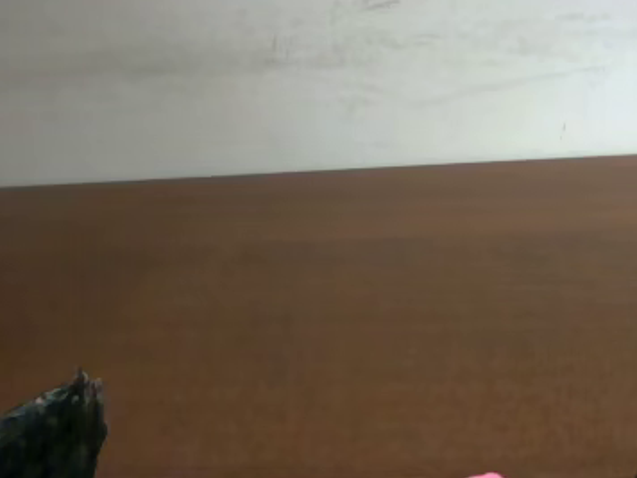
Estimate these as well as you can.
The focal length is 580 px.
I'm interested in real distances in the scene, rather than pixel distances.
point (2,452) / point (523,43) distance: 56.4 centimeters
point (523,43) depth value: 54.0 centimeters
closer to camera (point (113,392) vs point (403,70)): point (113,392)
